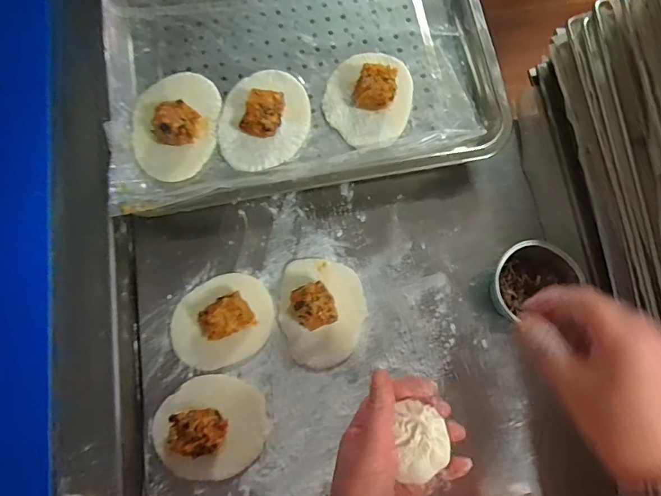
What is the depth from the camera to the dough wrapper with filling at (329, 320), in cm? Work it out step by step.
Edges: (322, 259), (322, 369)
Physical span parallel to the image plane ≈ 10.5 cm
Apparent span = 369 - 259 = 110 px
Focal length ≈ 450 px
Depth = focal length × physical span / apparent span = 450 × 10.5 / 110 = 43.0 cm
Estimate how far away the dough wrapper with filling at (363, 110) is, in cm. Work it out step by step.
Edges: (367, 52), (367, 148)
Physical span parallel to the image plane ≈ 9.5 cm
Apparent span = 148 - 52 = 96 px
Depth = focal length × physical span / apparent span = 450 × 9.5 / 96 = 44.5 cm
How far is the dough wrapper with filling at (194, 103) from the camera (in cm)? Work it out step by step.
Edges: (177, 73), (177, 182)
Physical span parallel to the image plane ≈ 10.6 cm
Apparent span = 182 - 73 = 109 px
Depth = focal length × physical span / apparent span = 450 × 10.6 / 109 = 43.8 cm
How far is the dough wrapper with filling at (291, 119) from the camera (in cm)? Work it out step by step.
Edges: (264, 70), (264, 170)
Physical span parallel to the image plane ≈ 9.8 cm
Apparent span = 170 - 70 = 100 px
Depth = focal length × physical span / apparent span = 450 × 9.8 / 100 = 44.1 cm
